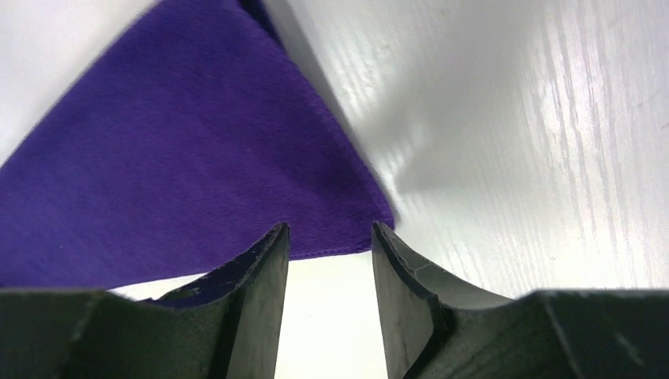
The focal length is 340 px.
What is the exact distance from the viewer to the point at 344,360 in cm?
26.2

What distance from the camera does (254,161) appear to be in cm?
18.0

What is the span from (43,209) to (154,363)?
360 millimetres

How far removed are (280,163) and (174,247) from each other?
141 mm

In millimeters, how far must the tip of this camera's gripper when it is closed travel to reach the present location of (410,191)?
41

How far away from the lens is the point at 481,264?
6.39 inches

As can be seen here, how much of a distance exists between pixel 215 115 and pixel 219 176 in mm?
39

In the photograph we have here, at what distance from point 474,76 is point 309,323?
20.3 centimetres

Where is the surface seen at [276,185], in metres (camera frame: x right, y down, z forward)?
(-0.030, -0.003, 0.184)

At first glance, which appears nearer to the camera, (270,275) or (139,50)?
(270,275)

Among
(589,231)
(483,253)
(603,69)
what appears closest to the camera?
(603,69)

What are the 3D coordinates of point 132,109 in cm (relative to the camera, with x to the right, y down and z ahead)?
(-11.5, -4.7, 19.4)

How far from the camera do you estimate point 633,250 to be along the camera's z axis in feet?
0.428

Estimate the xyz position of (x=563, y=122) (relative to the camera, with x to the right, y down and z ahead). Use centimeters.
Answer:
(7.9, -2.3, 11.6)

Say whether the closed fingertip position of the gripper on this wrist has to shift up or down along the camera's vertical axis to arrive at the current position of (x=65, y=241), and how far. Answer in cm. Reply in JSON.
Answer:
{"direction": "down", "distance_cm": 3.3}

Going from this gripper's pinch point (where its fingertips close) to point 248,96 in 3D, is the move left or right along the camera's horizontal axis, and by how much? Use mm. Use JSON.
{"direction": "left", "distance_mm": 38}

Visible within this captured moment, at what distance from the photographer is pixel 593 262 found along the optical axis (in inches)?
5.48

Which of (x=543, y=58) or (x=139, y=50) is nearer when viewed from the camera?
(x=543, y=58)

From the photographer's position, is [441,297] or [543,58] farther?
[543,58]

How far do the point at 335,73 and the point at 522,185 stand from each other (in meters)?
0.086

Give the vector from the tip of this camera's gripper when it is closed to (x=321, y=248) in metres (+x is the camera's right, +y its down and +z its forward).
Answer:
(-0.005, 0.016, 0.047)

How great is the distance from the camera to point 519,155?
0.419 feet

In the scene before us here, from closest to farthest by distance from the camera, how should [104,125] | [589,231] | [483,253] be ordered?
[589,231]
[483,253]
[104,125]

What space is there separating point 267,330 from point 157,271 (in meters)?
0.231

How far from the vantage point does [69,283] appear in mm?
392

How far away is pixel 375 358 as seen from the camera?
24.4 centimetres

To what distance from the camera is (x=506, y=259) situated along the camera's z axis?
155 millimetres
